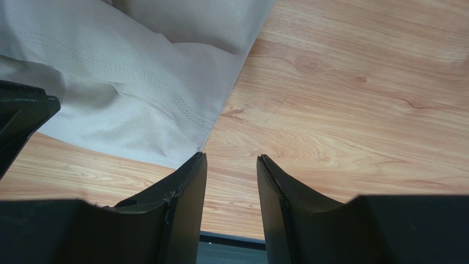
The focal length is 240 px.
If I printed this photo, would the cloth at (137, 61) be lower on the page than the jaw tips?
No
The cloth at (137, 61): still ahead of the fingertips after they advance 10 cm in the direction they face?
No
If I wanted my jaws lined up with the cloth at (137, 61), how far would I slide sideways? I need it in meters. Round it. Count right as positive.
-0.06
